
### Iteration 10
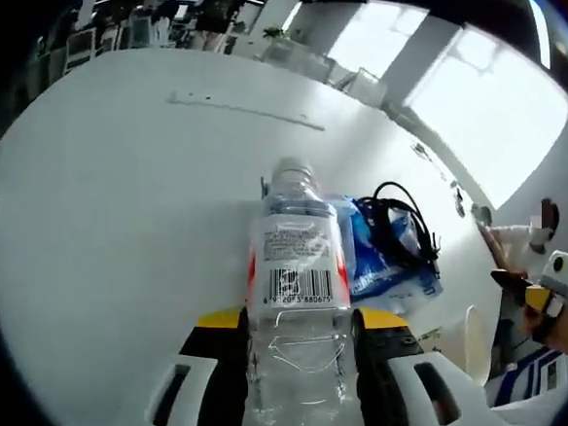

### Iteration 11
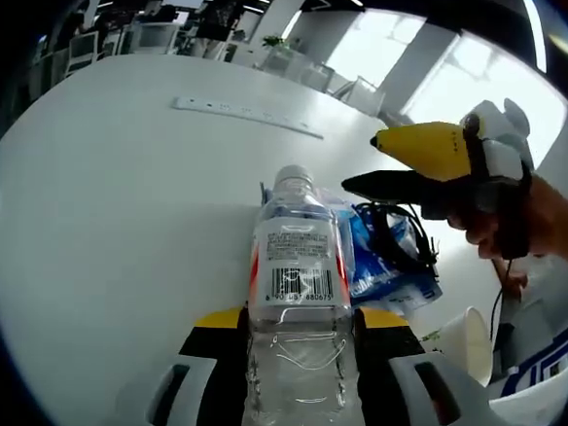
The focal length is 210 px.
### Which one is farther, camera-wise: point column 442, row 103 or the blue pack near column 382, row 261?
point column 442, row 103

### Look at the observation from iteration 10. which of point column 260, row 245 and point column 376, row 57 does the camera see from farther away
point column 376, row 57

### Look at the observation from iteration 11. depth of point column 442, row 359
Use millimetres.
44

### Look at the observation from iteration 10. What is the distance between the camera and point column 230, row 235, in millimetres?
156

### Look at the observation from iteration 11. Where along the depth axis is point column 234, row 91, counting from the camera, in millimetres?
402

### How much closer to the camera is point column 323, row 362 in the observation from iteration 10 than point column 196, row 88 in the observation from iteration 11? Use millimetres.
270

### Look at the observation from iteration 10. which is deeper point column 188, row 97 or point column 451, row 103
point column 451, row 103

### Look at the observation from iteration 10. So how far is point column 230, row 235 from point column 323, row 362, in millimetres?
112

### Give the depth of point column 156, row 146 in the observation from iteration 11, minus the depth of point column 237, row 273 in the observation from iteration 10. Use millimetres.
52

